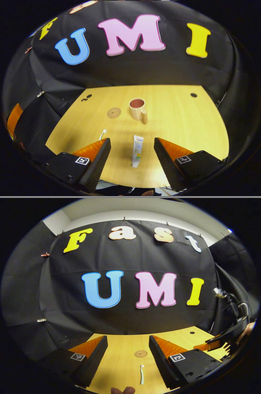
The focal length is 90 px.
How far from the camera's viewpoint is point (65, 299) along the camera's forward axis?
2.044 feet

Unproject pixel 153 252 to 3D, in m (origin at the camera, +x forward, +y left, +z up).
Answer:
(0.637, -0.200, 0.422)

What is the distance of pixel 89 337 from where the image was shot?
2.346ft

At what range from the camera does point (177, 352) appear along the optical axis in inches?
2.95

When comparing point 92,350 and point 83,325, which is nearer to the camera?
point 92,350

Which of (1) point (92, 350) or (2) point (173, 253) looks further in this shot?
(2) point (173, 253)

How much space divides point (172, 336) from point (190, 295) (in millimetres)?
459

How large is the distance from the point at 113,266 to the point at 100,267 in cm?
9.9

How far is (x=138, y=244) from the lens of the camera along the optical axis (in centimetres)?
62.8

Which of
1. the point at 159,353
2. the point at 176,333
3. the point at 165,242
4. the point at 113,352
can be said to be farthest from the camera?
the point at 176,333

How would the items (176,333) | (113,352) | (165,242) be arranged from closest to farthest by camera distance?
(113,352) → (165,242) → (176,333)

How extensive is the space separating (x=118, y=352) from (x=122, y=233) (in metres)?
1.114

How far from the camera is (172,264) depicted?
0.649 m

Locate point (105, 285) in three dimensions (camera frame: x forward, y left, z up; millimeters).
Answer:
(639, 187, 89)

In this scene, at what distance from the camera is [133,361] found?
0.393 metres

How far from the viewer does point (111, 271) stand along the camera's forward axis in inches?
24.91

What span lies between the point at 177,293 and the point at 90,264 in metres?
0.781

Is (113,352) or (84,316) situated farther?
(84,316)

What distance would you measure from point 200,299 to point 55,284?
1470 millimetres

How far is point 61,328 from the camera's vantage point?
21.89 inches

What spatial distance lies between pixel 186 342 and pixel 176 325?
24.1cm

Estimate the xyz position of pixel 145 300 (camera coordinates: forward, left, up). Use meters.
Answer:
(0.670, -0.118, -0.039)

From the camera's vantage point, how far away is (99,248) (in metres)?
0.613
